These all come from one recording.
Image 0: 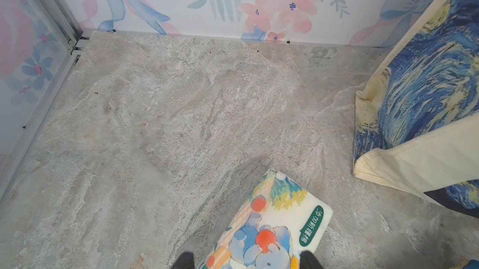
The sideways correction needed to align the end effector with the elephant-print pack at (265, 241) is 1.8 centimetres right.
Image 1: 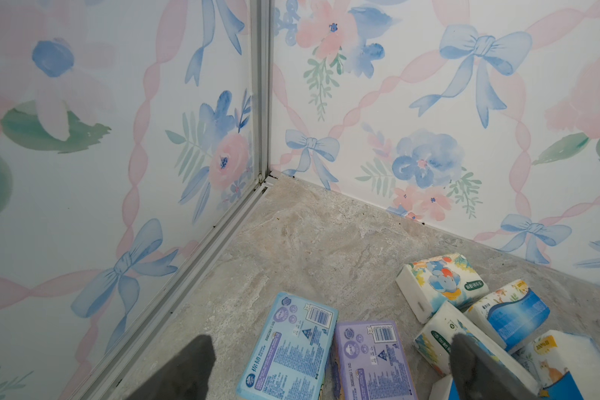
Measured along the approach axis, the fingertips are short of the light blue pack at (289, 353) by 15.0 centimetres.
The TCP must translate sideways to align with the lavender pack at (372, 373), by 5.2 centimetres right.
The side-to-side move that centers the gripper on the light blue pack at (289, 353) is 5.7 centimetres left.
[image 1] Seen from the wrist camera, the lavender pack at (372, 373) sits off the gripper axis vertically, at 25.8 centimetres down.
